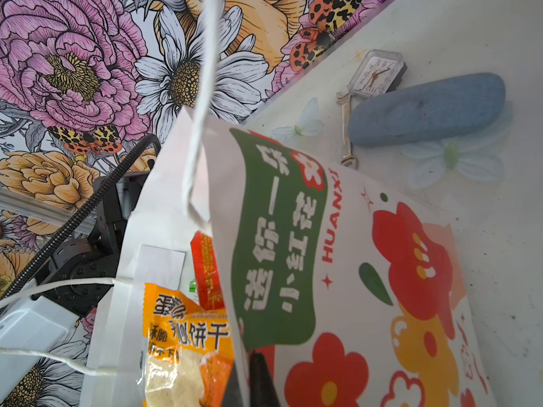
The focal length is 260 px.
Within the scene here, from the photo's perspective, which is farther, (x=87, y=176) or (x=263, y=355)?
(x=87, y=176)

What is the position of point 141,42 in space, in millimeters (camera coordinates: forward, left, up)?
(474, 240, 275)

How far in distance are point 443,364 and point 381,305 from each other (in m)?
0.065

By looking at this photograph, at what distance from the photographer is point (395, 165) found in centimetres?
35.3

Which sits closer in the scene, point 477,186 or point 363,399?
point 363,399

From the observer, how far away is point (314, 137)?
45.6cm

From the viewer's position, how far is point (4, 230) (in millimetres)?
674

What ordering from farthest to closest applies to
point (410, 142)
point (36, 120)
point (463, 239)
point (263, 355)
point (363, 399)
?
point (36, 120)
point (410, 142)
point (463, 239)
point (363, 399)
point (263, 355)

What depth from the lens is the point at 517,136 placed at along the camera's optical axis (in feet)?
0.949

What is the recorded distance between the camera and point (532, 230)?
0.834 ft

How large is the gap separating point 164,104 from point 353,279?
22.81 inches

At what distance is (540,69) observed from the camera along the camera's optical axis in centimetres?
30.2

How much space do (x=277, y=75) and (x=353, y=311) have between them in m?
0.540

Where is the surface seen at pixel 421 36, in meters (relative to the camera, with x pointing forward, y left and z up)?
(0.405, -0.211, 0.220)

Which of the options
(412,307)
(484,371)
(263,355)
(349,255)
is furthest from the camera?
(484,371)

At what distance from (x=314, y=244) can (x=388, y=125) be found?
0.916ft

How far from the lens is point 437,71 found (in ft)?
1.208

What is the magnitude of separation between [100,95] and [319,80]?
45.2 centimetres

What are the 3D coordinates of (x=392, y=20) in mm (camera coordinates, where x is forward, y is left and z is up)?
(448, -189, 268)

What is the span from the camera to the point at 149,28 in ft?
1.512

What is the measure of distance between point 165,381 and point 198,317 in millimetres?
39

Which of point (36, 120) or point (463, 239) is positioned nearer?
point (463, 239)

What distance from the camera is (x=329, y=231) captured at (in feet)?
0.417
